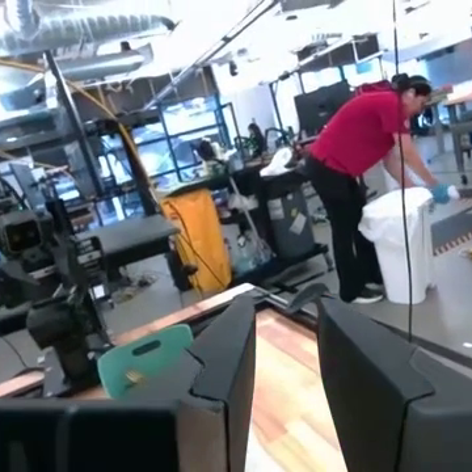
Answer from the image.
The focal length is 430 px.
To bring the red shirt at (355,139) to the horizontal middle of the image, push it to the left.
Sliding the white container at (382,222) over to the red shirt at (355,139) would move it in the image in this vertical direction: up.
